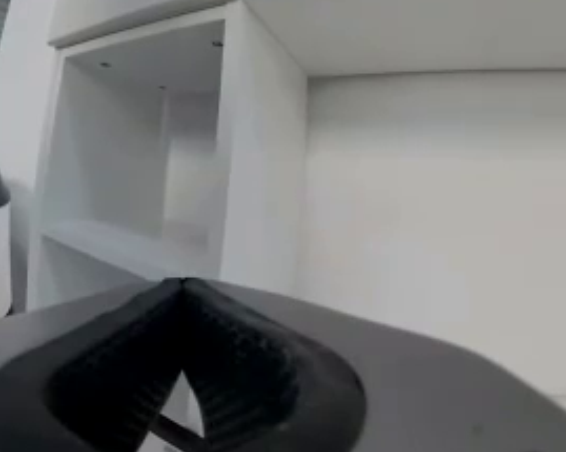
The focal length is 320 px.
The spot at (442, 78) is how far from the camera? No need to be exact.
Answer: 0.40m
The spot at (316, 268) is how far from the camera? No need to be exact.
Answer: 0.49m
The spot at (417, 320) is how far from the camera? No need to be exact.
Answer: 0.45m
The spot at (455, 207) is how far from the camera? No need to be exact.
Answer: 0.42m
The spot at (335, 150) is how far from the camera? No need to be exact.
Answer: 0.46m
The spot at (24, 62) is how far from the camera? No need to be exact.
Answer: 0.73m
